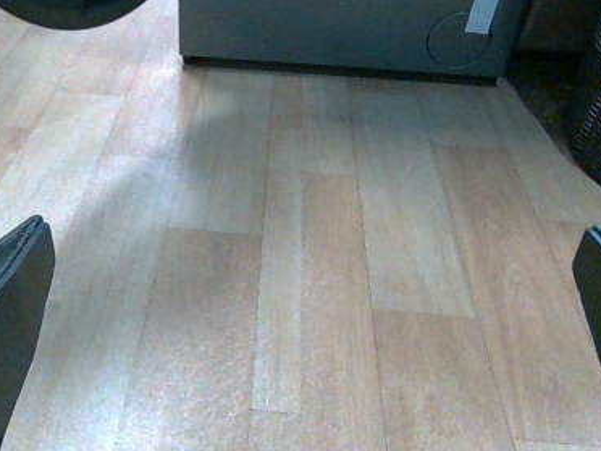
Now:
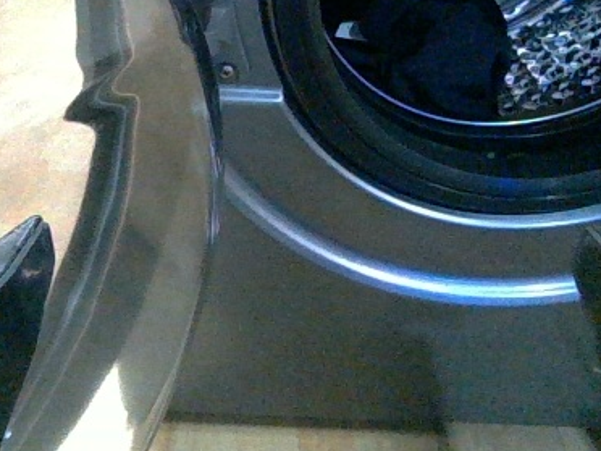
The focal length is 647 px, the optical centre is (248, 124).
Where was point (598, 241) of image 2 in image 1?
on the gripper
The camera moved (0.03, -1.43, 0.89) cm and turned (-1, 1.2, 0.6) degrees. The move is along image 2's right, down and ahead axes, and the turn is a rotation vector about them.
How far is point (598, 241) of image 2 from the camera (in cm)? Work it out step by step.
In image 1: it moves with the camera, so can't triangulate
Estimated depth: about 9.4 cm
